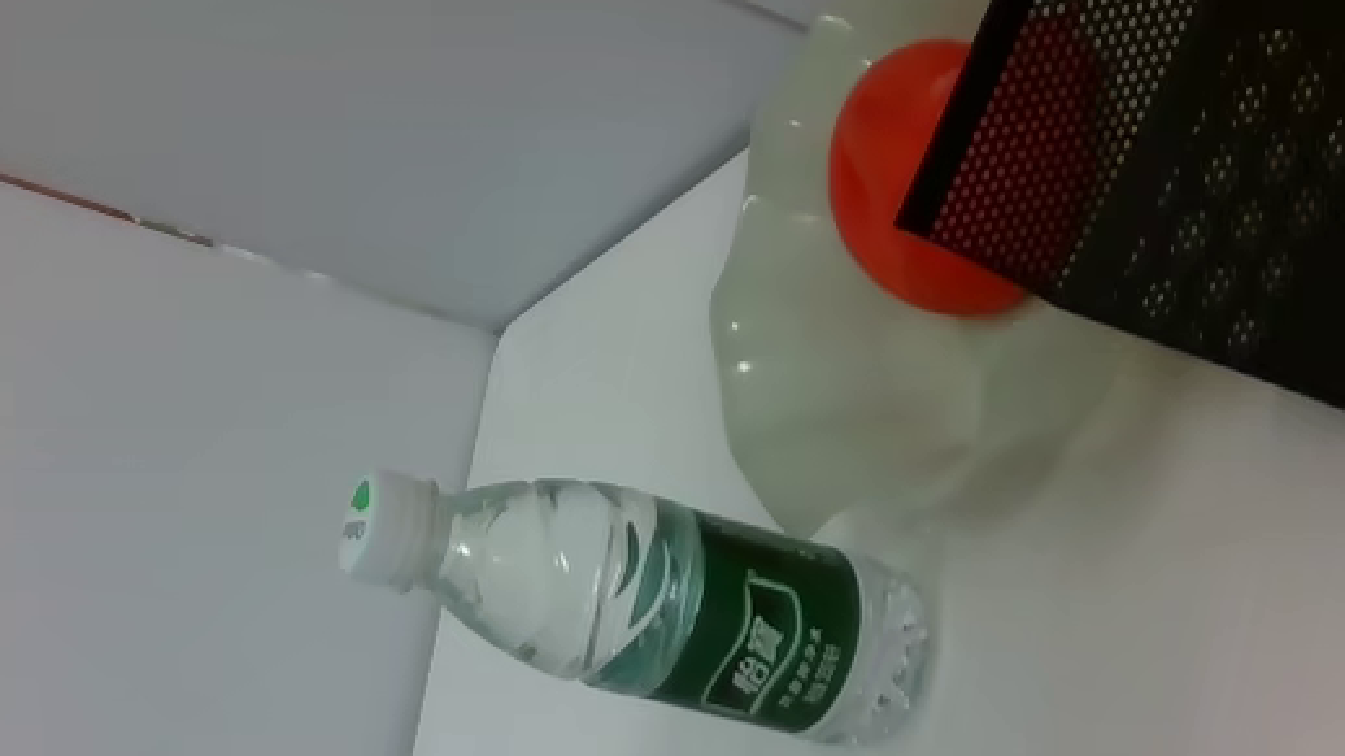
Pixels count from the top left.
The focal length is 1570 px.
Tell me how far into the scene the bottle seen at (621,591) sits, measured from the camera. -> Roughly 44.2 cm.
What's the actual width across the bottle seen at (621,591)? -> I'd estimate 5.7 cm.
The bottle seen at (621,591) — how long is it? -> It measures roughly 17.7 cm.
